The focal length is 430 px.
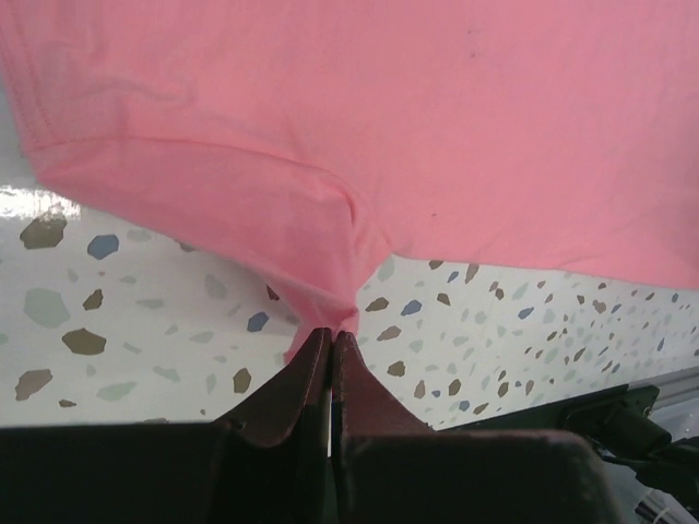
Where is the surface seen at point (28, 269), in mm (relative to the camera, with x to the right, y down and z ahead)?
(-162, 2, 208)

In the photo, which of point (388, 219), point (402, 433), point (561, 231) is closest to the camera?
point (402, 433)

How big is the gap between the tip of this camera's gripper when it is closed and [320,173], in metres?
0.135

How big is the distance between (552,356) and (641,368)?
207mm

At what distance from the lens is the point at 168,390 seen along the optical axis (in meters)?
0.267

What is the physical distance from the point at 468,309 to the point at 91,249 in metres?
0.277

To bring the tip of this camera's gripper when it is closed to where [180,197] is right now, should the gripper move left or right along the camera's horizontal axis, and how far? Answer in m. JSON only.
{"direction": "left", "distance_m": 0.085}

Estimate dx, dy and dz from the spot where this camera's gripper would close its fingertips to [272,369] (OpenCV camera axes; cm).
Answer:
(-5.0, 4.8, 14.8)

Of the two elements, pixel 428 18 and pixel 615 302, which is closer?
pixel 428 18

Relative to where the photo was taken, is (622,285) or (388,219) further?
(622,285)

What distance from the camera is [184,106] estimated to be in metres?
0.210

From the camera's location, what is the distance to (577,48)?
0.305m

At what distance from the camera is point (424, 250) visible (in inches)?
12.36

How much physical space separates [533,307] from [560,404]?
17.4 centimetres

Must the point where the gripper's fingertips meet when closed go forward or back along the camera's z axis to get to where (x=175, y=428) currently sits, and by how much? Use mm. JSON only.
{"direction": "back", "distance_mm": 115}

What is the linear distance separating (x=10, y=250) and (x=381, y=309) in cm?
22.3

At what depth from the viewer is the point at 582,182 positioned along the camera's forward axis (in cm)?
36.4

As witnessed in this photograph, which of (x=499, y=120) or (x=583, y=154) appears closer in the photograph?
(x=499, y=120)

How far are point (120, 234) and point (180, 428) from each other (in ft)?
0.718

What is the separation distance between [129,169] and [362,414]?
0.188m

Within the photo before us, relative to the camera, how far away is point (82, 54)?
0.185 m

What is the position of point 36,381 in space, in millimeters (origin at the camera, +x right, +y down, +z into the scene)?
(-175, 63, 230)

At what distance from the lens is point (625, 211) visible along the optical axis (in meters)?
0.405

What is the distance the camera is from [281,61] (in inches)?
8.75

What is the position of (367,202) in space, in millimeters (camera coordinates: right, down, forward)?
(7, -41, 278)

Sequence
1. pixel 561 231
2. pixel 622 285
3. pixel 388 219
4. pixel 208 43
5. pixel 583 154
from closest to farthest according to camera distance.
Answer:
1. pixel 208 43
2. pixel 388 219
3. pixel 583 154
4. pixel 561 231
5. pixel 622 285

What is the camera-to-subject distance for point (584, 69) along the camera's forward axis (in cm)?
31.6
